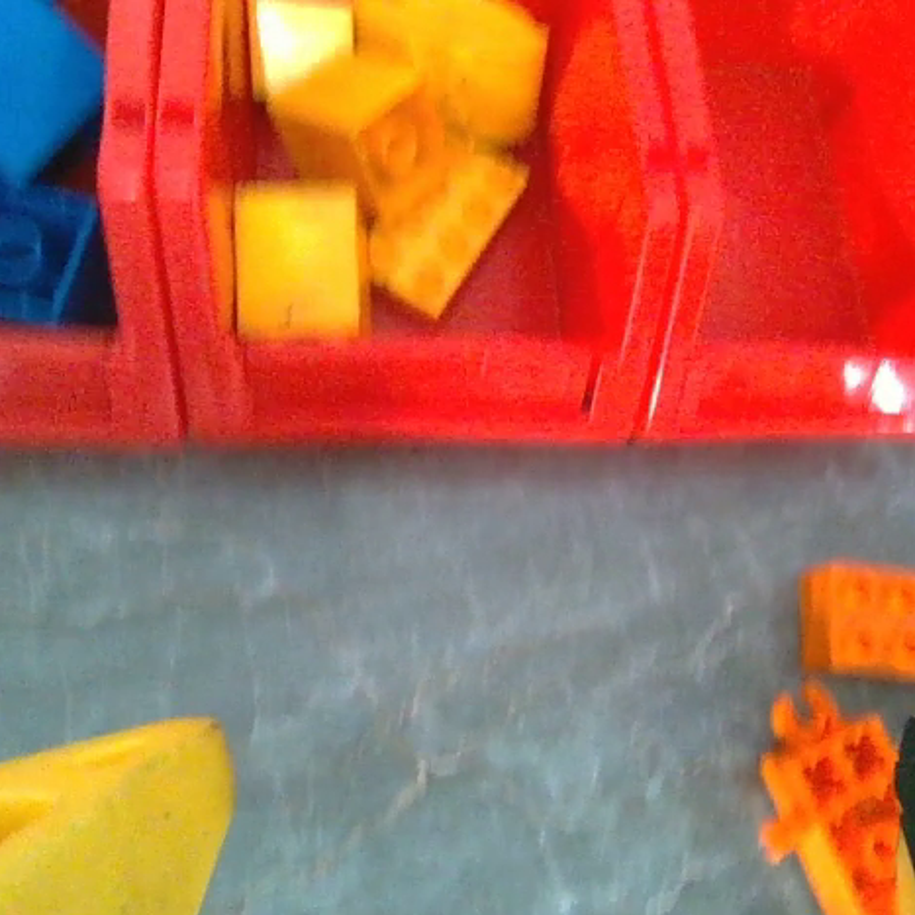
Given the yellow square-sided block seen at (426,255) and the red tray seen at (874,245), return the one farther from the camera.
red tray
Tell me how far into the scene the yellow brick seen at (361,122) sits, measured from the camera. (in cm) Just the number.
21.2
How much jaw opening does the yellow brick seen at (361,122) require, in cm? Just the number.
4.5
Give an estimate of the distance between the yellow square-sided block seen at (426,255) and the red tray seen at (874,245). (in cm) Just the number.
16.6
